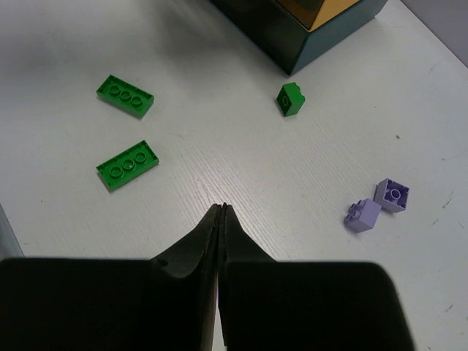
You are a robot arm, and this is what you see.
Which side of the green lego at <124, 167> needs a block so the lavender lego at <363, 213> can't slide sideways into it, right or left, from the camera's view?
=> right
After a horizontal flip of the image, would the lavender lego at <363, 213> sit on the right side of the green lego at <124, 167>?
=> no
